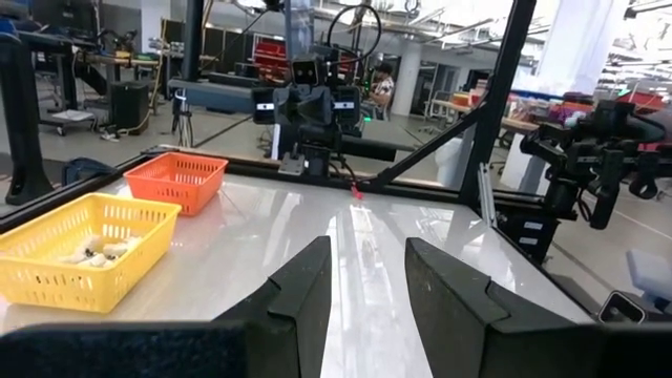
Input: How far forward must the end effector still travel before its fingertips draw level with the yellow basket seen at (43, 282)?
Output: Around 14.4 centimetres.
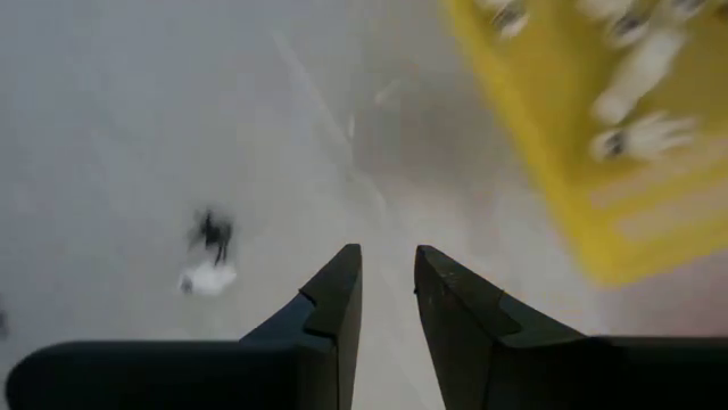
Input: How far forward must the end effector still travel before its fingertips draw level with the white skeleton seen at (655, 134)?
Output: Around 4.9 centimetres.
